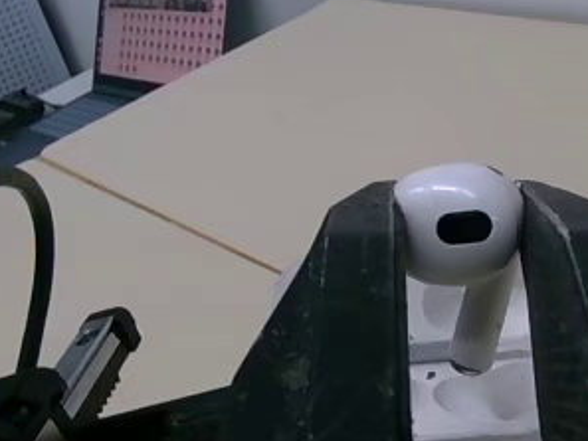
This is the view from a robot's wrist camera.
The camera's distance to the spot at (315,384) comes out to 6.5 cm.
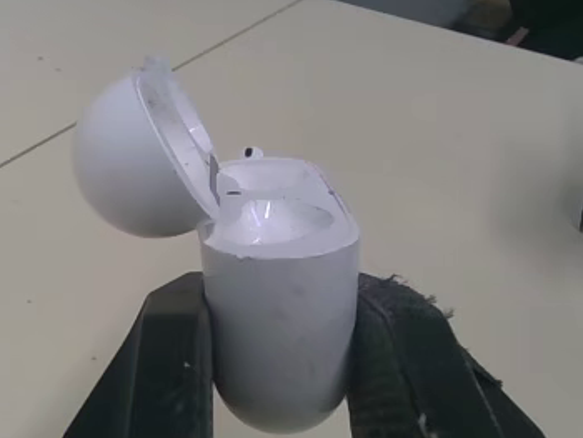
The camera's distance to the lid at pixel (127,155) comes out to 7.8 cm.
